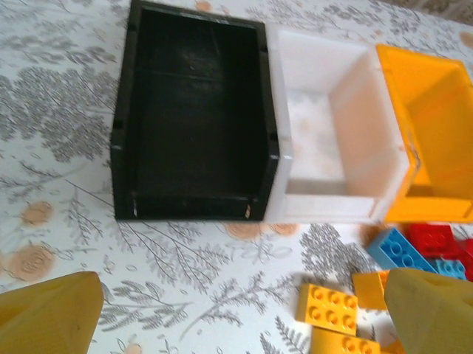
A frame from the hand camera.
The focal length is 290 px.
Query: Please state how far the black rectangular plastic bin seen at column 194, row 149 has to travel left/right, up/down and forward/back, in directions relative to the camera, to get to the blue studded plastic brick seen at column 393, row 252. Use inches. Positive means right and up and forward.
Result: [7.6, -4.0, -0.3]
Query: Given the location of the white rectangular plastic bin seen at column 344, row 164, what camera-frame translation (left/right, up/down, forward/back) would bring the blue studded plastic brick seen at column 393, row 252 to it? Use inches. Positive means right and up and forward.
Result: [-1.2, 3.5, 1.8]
